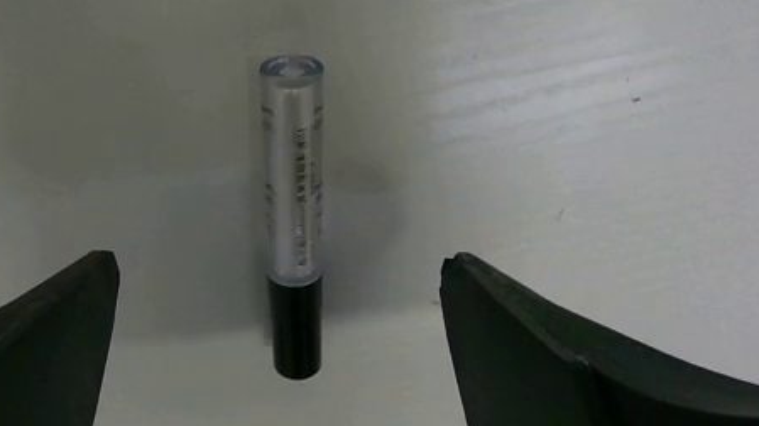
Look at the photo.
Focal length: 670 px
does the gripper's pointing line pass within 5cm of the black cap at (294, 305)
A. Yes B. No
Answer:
A. Yes
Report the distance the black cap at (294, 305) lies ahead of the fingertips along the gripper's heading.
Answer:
0.5cm
